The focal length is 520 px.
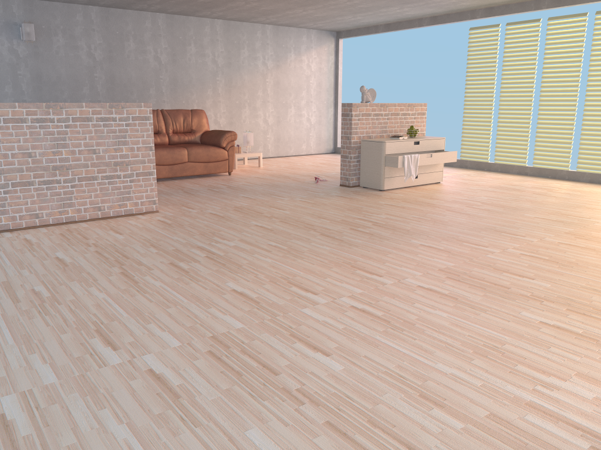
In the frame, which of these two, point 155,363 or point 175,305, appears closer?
point 155,363

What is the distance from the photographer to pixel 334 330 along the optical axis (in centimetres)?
248

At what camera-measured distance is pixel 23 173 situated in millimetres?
4364

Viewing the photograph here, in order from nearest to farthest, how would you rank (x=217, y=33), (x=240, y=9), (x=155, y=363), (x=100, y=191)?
(x=155, y=363)
(x=100, y=191)
(x=240, y=9)
(x=217, y=33)

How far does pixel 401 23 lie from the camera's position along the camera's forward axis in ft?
30.4

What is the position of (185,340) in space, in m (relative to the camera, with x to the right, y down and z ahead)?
(-0.52, 0.53, 2.37)

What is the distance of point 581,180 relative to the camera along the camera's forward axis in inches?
282

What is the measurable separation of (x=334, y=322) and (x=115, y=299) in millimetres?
1225

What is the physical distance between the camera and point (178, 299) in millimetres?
2870

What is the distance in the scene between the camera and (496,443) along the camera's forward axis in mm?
1661

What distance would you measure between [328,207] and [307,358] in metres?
3.28

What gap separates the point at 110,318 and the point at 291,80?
326 inches

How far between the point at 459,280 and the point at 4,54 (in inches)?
277

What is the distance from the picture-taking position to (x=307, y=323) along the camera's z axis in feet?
8.42

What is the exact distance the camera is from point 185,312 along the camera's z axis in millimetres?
2701

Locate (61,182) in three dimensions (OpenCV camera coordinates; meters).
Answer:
(-2.09, -0.37, 4.56)

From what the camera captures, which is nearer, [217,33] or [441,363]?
[441,363]

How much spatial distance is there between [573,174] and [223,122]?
227 inches

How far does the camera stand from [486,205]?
5491mm

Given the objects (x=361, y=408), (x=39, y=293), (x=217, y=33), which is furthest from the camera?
(x=217, y=33)

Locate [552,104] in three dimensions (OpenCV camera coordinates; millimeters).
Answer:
(3567, -1707, 7365)

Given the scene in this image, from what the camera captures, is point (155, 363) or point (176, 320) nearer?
point (155, 363)

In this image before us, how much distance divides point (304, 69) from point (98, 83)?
403 centimetres
